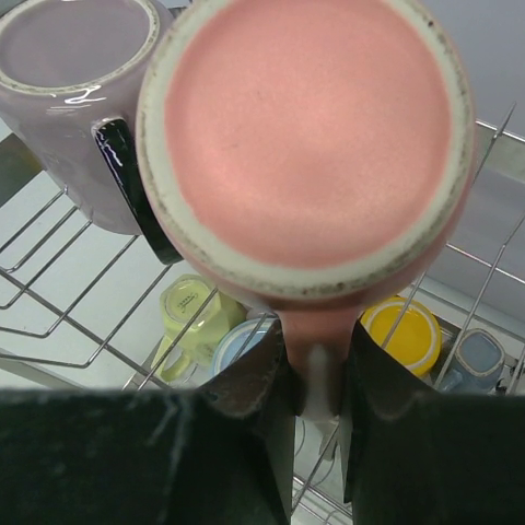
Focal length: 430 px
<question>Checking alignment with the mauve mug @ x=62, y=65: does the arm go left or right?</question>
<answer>Easy: left.</answer>
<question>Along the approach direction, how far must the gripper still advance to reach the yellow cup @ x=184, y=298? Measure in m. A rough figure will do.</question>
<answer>Around 0.16 m to go.</answer>
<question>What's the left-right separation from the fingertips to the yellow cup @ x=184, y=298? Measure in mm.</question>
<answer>Estimate: 133 mm left.</answer>
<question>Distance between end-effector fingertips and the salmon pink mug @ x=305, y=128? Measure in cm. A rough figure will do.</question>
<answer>The fingertips are 8 cm from the salmon pink mug @ x=305, y=128.</answer>
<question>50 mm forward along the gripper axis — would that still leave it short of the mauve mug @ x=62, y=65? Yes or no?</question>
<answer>yes</answer>
